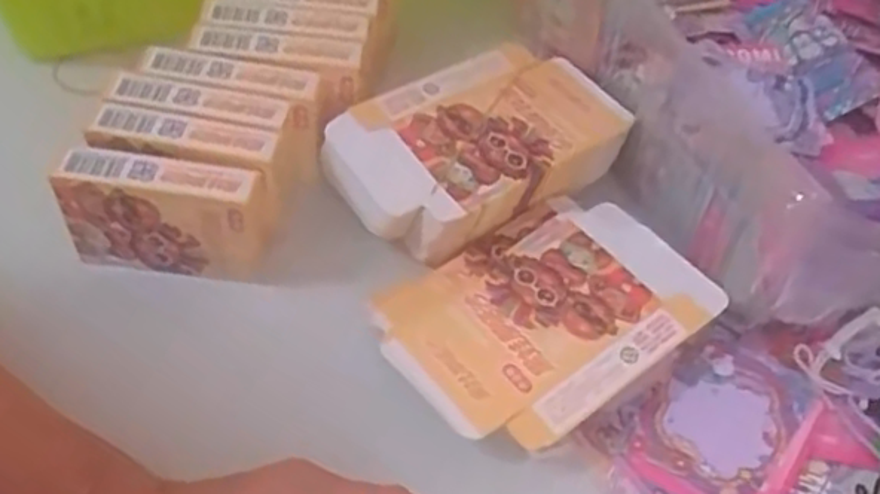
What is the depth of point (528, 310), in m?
0.408
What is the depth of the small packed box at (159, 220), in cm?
41.6
